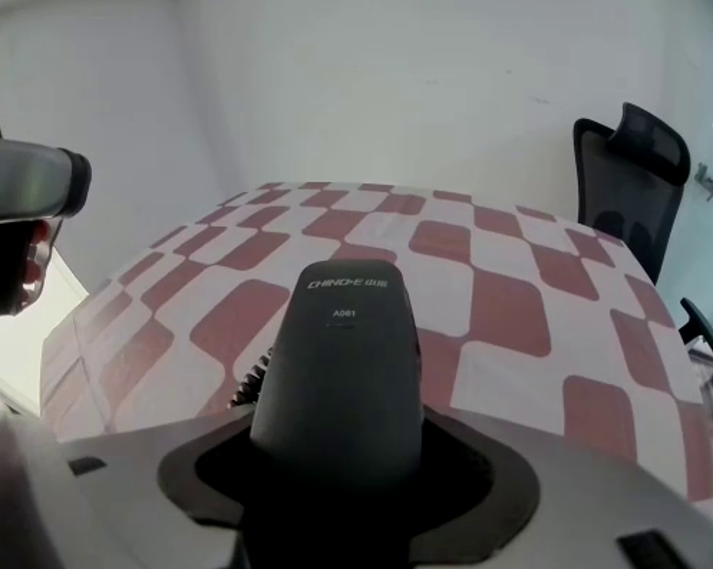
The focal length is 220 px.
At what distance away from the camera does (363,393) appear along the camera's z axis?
0.07 m

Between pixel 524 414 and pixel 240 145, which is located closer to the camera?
pixel 524 414

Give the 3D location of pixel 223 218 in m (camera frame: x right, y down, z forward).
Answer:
(-0.247, -0.126, 0.356)

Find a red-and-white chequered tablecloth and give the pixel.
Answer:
(512, 294)

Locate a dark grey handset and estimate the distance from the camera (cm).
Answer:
(340, 353), 8.1 cm

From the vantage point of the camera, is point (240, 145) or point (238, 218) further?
point (240, 145)

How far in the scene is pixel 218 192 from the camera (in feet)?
4.04

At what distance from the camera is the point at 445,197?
0.34m

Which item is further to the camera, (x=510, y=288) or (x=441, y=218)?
(x=441, y=218)

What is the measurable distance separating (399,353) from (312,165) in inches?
43.55

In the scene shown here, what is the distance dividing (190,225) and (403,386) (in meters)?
0.48

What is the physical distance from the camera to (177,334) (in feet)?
0.50

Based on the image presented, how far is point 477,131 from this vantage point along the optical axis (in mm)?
651

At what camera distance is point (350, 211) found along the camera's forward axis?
0.31 meters

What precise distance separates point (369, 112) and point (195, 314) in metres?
0.94

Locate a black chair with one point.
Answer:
[627,179]

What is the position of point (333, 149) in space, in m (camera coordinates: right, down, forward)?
(-0.096, -0.610, 0.894)

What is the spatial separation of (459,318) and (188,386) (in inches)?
7.94

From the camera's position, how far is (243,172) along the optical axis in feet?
3.73

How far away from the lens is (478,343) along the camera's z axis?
0.14 metres
